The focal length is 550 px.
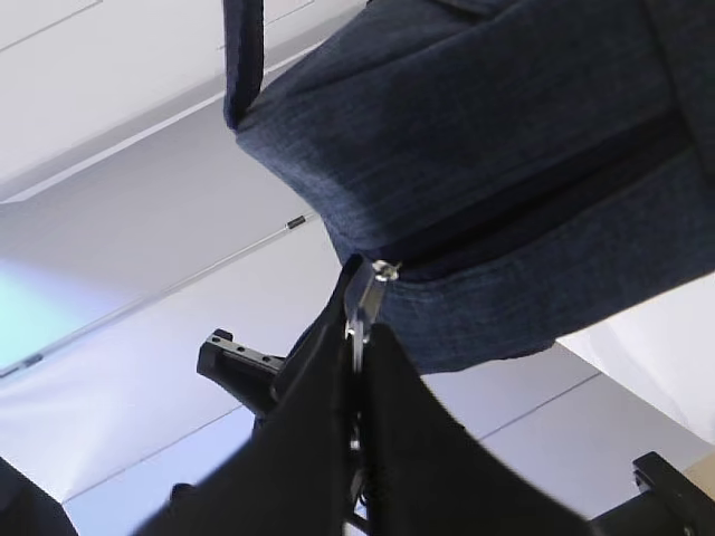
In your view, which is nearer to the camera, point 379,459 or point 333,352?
point 379,459

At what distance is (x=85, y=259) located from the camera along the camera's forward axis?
1118 millimetres

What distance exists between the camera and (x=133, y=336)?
1180 millimetres

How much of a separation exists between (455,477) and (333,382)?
3.0cm

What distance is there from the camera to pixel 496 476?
2.63 inches

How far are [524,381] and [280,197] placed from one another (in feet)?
2.216

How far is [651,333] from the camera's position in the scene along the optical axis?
17.51 inches

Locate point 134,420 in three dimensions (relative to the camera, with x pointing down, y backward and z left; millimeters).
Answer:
(377, -1205, 492)

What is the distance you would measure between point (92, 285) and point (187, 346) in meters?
0.234

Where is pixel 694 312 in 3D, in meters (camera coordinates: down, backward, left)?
(0.043, -0.371, -0.224)

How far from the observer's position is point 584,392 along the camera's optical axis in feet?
3.833

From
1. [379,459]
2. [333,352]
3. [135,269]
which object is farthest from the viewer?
[135,269]

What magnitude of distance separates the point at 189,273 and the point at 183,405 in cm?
30.3

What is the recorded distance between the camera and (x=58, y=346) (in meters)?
1.147

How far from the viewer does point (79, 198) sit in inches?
43.69

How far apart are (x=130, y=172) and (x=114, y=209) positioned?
0.082 metres

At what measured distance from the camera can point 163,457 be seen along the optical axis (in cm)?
122.4

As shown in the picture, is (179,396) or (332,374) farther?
(179,396)

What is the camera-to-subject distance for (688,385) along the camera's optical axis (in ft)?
1.416

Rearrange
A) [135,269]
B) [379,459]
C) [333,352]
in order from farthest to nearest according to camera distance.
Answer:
[135,269] > [333,352] > [379,459]

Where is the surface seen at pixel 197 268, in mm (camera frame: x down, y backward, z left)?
(45, -1174, 348)

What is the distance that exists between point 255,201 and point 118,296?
342mm
